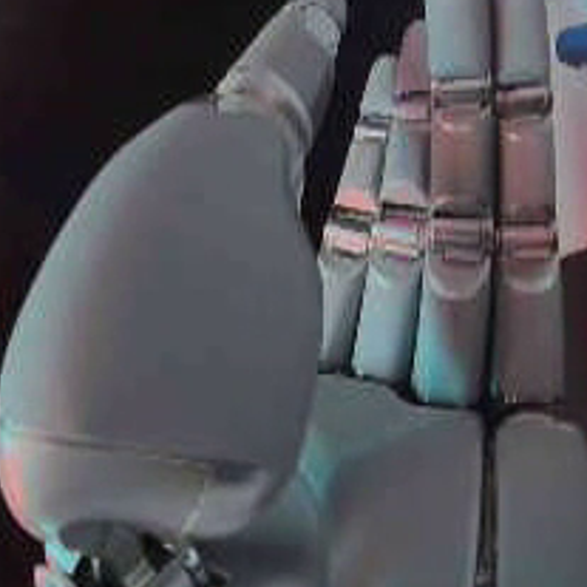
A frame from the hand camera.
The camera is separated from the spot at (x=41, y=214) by 815 mm.
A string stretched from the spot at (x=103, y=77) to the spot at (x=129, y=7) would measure 165 mm.
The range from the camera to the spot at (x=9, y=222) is 836 mm.
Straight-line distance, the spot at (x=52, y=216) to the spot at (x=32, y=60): 414 mm.
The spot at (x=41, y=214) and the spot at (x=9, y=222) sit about 123 mm from each other.
